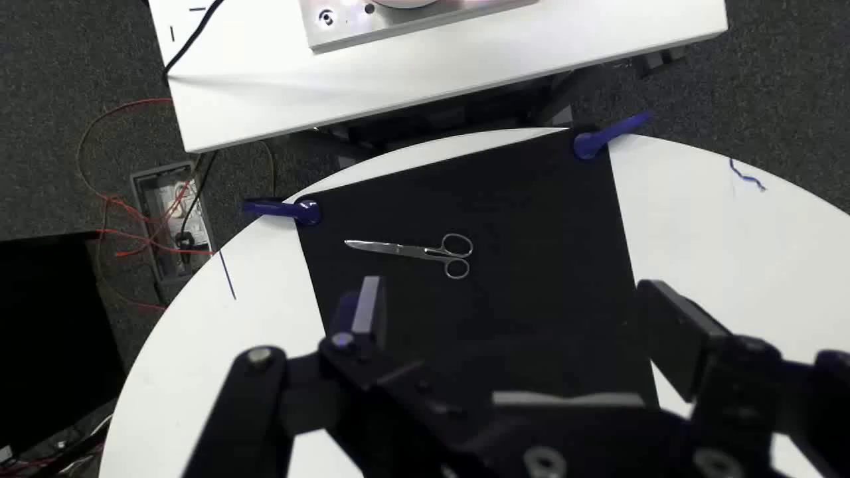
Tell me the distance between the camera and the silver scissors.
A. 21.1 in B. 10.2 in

A. 21.1 in

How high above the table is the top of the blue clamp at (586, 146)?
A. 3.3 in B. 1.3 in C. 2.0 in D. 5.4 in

B. 1.3 in

